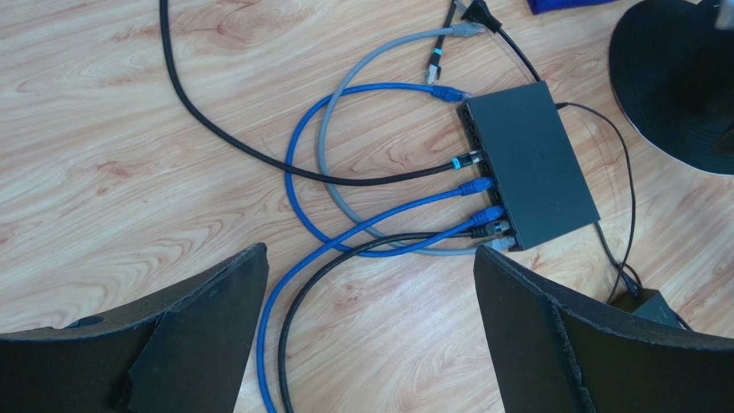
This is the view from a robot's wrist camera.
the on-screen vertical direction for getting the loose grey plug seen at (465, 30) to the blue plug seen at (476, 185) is down
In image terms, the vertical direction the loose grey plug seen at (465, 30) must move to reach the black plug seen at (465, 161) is down.
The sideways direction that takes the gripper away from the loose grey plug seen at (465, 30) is left.
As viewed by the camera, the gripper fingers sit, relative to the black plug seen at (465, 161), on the left.
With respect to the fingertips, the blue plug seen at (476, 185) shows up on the right side of the frame.
